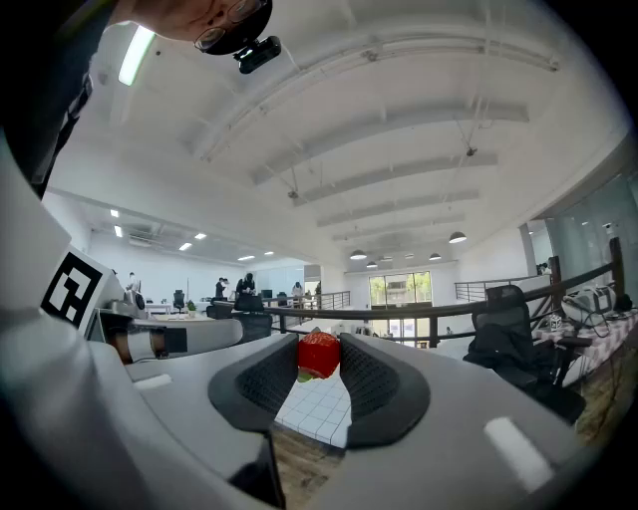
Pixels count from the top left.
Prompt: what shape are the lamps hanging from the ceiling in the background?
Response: they're round and dome-shaped.

Prompt: If you measured straight from the spot at <230, 167> to the strawberry seen at <319, 355> with a ruler, what would you get? Use m. No need to be exact.
Response: 3.5

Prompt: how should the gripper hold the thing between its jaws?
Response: squeeze it gently so it doesn't get crushed or bruised.

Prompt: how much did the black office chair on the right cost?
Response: can't tell from a photo

Prompt: how much farther is the spot at <244, 208> compared to the strawberry seen at <319, 355>
Use m. No need to be exact.
Response: 3.1

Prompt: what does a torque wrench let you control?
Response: how tightly a bolt is turned

Prompt: camera to the spot at <413, 280> distance pls
Use m. No need to be exact.
Response: 5.3

